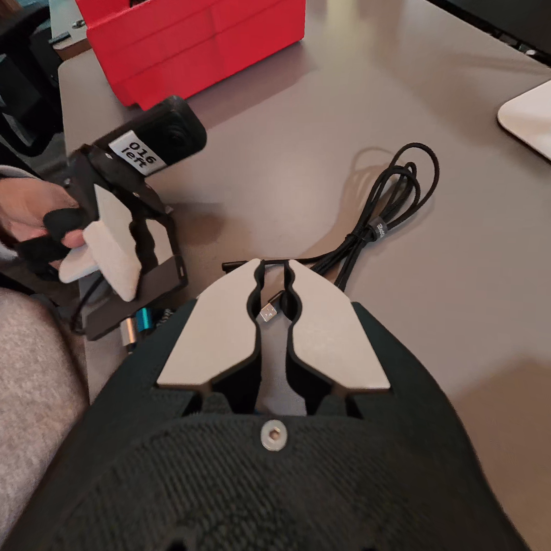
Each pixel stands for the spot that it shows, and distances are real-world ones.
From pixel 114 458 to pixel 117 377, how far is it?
0.022m

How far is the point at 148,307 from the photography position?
0.154m

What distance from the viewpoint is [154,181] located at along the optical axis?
294 mm

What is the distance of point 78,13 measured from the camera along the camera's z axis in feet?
1.658

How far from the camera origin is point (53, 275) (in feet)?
0.695

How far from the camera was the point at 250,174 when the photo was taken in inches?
10.81

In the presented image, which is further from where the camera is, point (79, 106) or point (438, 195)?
point (79, 106)

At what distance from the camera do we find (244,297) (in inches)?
3.83

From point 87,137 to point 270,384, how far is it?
1.434ft

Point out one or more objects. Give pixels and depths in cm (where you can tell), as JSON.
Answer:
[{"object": "blue-and-silver connector", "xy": [138, 323], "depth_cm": 15.0}, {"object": "red box", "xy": [193, 44], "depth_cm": 29.3}, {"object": "bundled black cable", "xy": [387, 208]}, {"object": "silver USB plug", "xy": [268, 313], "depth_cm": 20.6}, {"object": "grey table", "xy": [298, 134], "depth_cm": 28.6}]

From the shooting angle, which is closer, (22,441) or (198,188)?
(22,441)

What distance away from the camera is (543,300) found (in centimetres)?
17.9

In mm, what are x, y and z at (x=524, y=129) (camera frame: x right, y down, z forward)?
(251, -147, 233)

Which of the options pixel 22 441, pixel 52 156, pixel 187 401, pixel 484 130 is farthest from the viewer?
pixel 52 156

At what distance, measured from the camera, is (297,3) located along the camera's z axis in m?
0.308

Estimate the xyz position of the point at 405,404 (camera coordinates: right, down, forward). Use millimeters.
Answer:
(34, 34, 61)

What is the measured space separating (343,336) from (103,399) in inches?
2.84

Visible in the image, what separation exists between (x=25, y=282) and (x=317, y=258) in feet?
1.602
